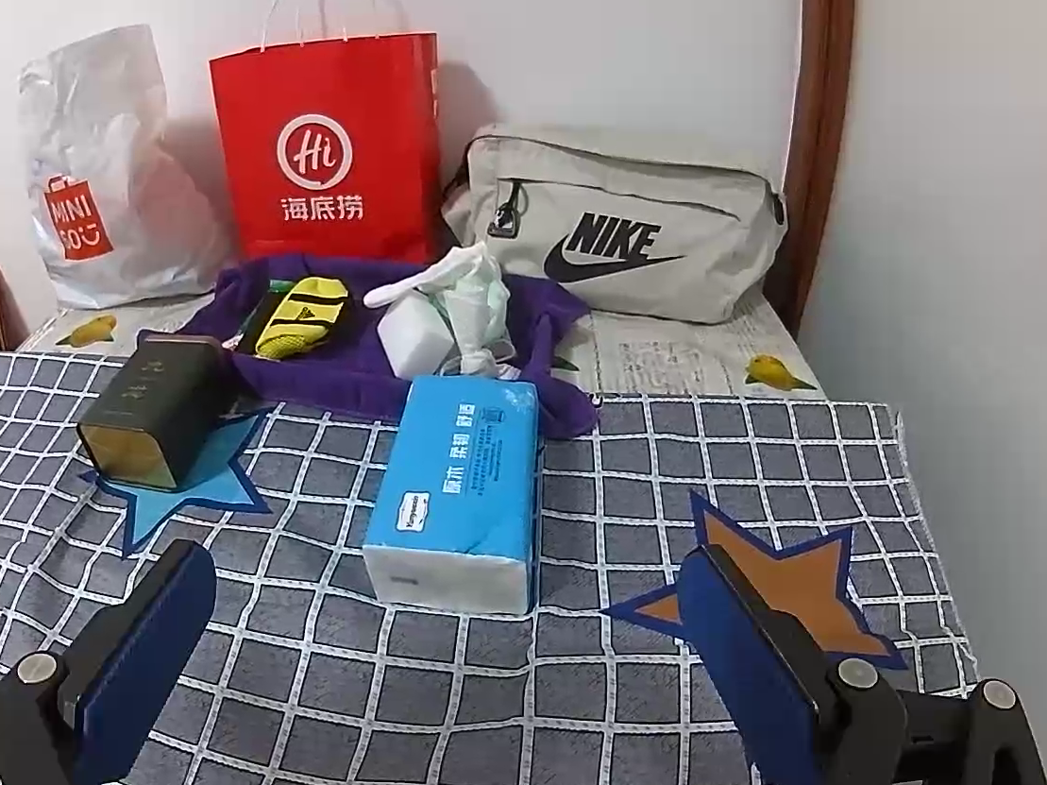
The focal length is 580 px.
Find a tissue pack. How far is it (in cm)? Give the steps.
Location: (460, 486)
Endpoints: (378, 492), (538, 498)
Apparent span = √((538 − 378)² + (498 − 492)²) = 160 px
Actual span ≈ 9.0 cm
Depth = focal length × actual span / apparent span = 580 × 9.0 / 160 = 32.6 cm
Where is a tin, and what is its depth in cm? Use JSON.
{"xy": [152, 420], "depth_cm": 37.2}
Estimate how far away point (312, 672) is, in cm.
28.9
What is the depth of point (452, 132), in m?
0.678
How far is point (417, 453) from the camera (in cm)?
34.9
